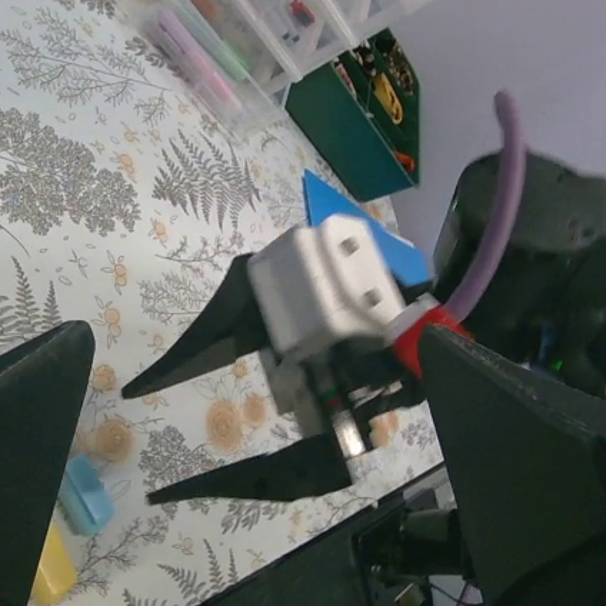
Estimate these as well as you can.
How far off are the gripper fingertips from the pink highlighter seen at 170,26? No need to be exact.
17 inches.
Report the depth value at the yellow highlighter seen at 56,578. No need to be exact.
11 inches.
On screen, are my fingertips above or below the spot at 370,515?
Above.
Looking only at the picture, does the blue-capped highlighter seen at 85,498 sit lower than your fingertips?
Yes.
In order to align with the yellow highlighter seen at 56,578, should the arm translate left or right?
Left.
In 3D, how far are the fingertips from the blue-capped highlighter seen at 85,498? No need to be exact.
9 inches.
